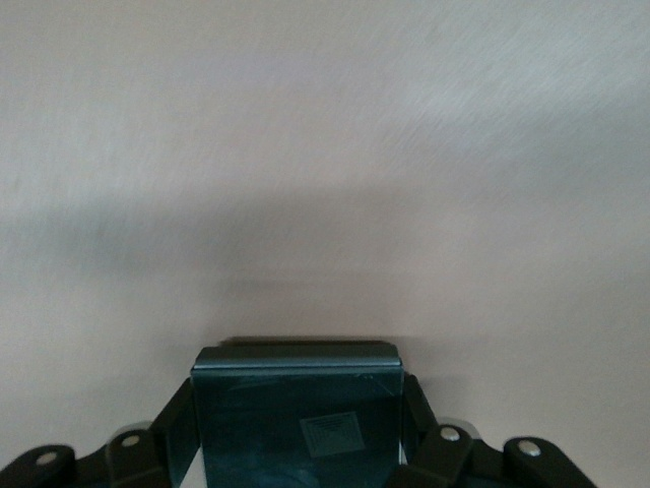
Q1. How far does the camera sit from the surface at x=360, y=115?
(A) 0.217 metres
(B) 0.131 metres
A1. B

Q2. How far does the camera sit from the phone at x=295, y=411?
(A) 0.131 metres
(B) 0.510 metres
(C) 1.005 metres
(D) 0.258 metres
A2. A

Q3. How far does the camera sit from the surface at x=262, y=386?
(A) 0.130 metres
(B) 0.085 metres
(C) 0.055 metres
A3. A

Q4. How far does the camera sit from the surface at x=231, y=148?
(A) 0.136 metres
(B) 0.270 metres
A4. A

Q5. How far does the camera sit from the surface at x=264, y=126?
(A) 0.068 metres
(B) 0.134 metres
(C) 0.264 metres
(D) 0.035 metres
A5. B

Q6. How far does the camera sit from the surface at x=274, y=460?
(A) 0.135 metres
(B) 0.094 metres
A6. A

